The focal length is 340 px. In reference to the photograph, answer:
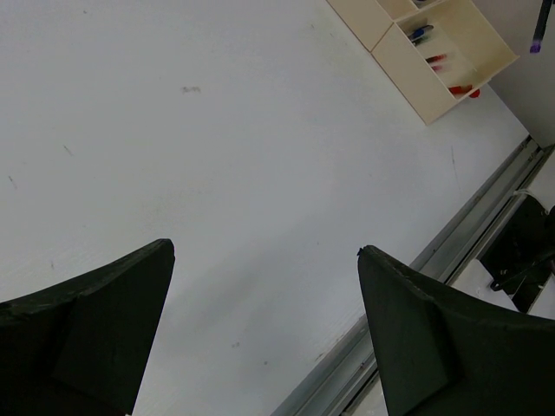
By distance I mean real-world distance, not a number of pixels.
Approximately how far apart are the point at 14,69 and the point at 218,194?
280 millimetres

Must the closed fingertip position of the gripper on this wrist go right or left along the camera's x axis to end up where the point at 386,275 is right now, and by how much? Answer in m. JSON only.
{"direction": "right", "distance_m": 0.041}

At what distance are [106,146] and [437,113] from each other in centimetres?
51.0

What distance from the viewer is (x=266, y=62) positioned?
1.723 feet

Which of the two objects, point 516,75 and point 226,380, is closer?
point 226,380

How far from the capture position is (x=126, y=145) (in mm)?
414

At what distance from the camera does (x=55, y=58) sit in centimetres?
42.0

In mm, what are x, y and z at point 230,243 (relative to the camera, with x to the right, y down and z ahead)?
(-58, 40, 417)

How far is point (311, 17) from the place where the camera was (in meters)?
0.589

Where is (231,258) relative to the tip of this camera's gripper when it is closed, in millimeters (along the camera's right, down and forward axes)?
(-49, 41, 263)

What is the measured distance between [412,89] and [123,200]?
1.613ft

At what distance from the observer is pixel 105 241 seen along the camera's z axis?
0.373m

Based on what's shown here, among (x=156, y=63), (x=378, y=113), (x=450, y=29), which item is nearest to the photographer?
(x=156, y=63)

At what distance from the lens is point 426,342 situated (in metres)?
0.080

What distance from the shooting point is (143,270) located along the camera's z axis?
0.118 m

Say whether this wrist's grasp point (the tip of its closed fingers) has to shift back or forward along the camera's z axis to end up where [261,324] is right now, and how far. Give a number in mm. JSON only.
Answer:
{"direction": "forward", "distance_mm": 250}

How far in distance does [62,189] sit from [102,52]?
0.645 feet

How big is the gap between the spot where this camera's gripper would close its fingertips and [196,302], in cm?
26.4

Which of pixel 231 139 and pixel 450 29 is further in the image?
pixel 450 29

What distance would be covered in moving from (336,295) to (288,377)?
11.6 centimetres

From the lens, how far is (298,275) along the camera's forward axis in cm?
43.3

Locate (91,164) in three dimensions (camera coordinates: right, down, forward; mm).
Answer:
(-217, -55, 394)

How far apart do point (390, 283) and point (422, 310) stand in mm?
23

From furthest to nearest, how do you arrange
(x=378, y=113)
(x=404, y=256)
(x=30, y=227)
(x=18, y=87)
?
(x=378, y=113)
(x=404, y=256)
(x=18, y=87)
(x=30, y=227)

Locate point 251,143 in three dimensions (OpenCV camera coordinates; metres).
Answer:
(-0.035, -0.094, 0.472)

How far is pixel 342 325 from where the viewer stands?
16.97 inches

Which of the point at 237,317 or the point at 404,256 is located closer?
the point at 237,317
